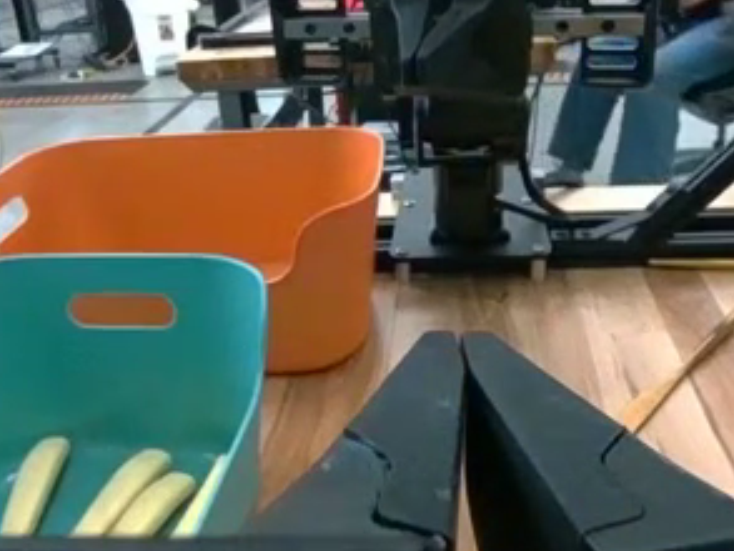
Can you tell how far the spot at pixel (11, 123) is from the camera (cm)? 436.1 cm
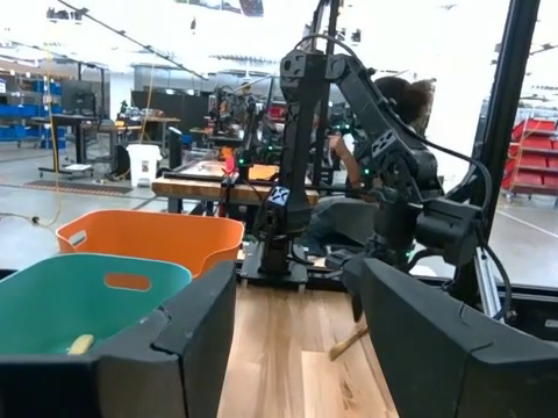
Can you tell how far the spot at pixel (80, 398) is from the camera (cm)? 3.4 cm
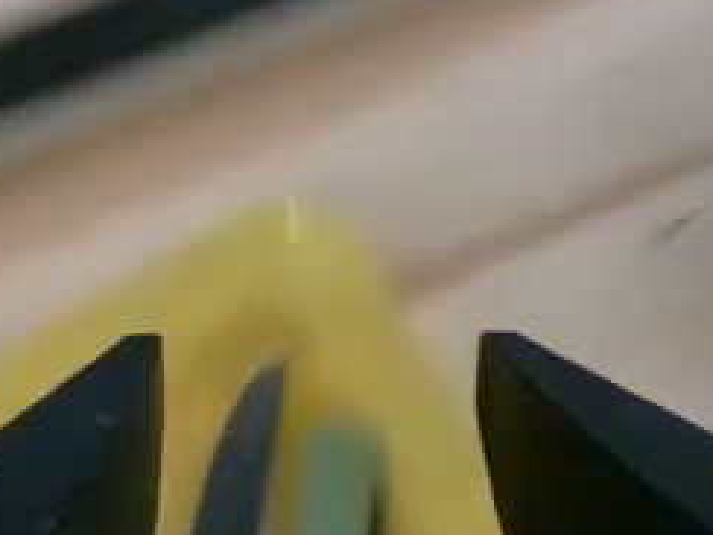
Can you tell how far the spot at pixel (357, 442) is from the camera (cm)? 25.2 cm
